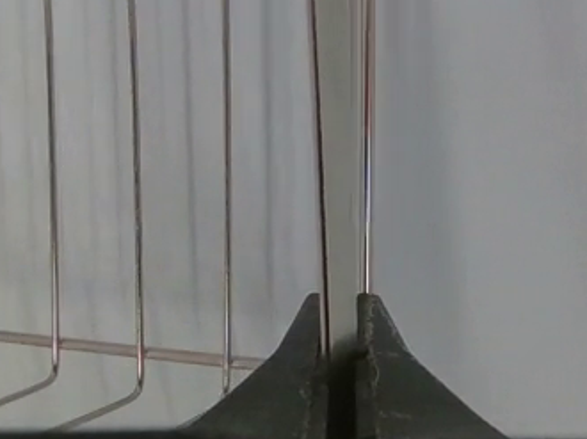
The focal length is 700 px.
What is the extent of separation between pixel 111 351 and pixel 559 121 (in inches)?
6.96

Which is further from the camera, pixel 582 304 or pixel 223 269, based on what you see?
pixel 223 269

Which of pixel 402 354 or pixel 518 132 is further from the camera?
pixel 518 132

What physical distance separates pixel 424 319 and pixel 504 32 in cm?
8.1

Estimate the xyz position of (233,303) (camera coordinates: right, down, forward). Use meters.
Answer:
(-0.019, 0.027, 0.229)

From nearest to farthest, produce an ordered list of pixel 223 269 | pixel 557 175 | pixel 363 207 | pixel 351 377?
pixel 351 377
pixel 557 175
pixel 363 207
pixel 223 269

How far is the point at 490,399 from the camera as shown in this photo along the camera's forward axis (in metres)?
0.188

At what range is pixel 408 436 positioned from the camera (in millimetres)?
74

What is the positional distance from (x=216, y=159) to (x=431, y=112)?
0.074m

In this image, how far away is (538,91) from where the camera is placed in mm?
173

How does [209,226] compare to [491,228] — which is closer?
[491,228]

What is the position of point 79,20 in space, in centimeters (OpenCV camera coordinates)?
(-7.5, -7.0, 25.0)

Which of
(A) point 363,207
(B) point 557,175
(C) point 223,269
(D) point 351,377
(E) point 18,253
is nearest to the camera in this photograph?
(D) point 351,377

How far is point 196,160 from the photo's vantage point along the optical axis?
230 mm

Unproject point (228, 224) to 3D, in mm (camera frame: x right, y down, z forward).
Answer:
(-21, 1, 227)

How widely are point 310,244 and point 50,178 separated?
11.1 cm

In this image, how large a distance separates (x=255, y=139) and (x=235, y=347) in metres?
0.069

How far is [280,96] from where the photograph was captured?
21.2 cm

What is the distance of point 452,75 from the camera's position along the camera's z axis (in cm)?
18.4

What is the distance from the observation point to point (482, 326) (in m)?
0.187

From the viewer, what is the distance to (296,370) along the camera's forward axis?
0.327 ft

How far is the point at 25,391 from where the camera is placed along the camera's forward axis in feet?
0.943

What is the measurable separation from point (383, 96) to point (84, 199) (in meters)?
0.122
